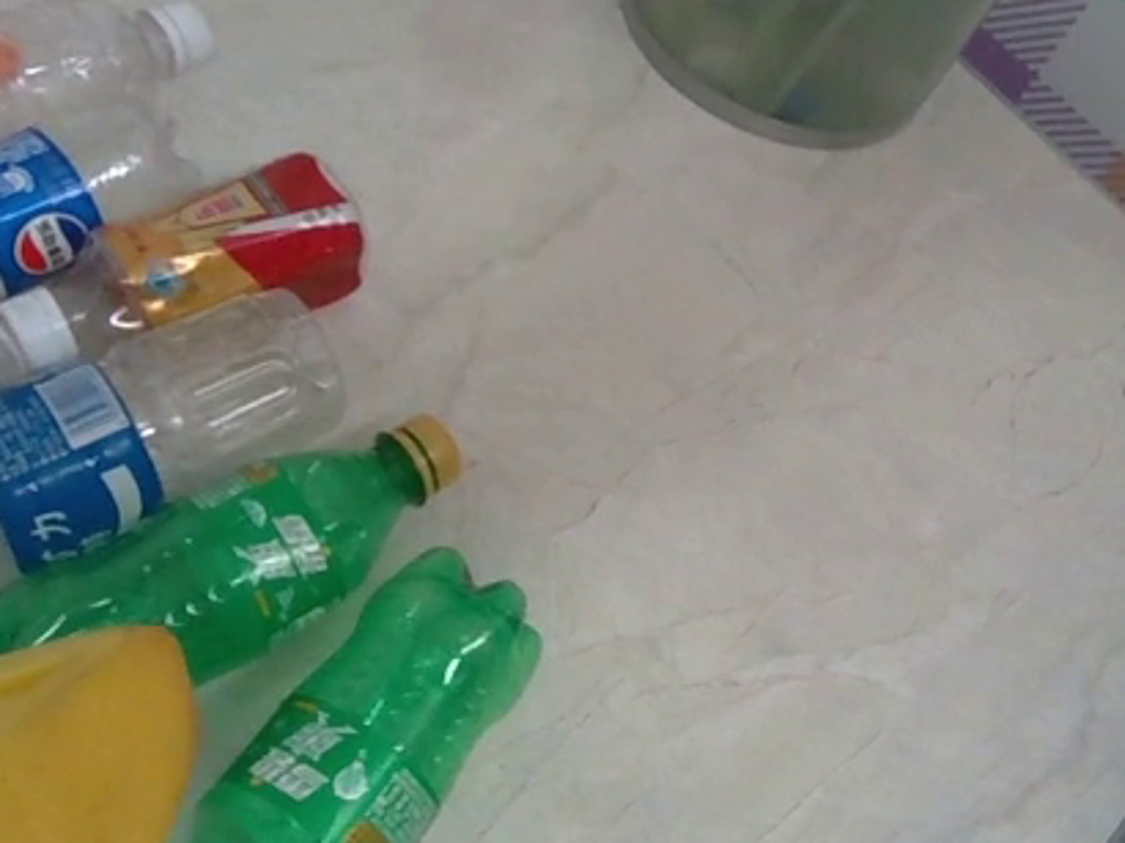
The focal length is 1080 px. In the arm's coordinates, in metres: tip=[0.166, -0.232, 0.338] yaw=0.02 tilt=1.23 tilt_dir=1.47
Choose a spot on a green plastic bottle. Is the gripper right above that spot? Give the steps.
Green plastic bottle: pixel (330, 797)
Spot straight below the gripper: below the image
Offset right in the image: about -0.029 m
Offset up in the image: about 0.064 m
Image right, in the arm's axes = (cos(yaw), sin(yaw)) = (cos(0.02), sin(0.02)) = (1.000, 0.020)
Image up, in the arm's axes = (-sin(yaw), cos(yaw)) = (-0.020, 1.000)
Move = offset right * image right + offset up * image up = -0.029 * (1.000, 0.020) + 0.064 * (-0.020, 1.000) = (-0.030, 0.063) m
Goal = tip + move = (0.166, -0.232) + (-0.030, 0.063) = (0.136, -0.169) m
Distance to move = sqrt((-0.030)^2 + 0.063^2) = 0.070 m
Lined up (within 0.02 m)? 0.070 >= 0.02, so no
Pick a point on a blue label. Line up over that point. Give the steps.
Blue label: pixel (56, 451)
Spot straight below the gripper: below the image
Offset right in the image: about -0.136 m
Offset up in the image: about 0.156 m
Image right, in the arm's axes = (cos(yaw), sin(yaw)) = (cos(0.02), sin(0.02)) = (1.000, 0.020)
Image up, in the arm's axes = (-sin(yaw), cos(yaw)) = (-0.020, 1.000)
Move = offset right * image right + offset up * image up = -0.136 * (1.000, 0.020) + 0.156 * (-0.020, 1.000) = (-0.139, 0.153) m
Goal = tip + move = (0.166, -0.232) + (-0.139, 0.153) = (0.027, -0.079) m
Distance to move = sqrt((-0.139)^2 + 0.153^2) = 0.207 m
Lined up before moving (within 0.02 m)? 0.207 >= 0.02, so no
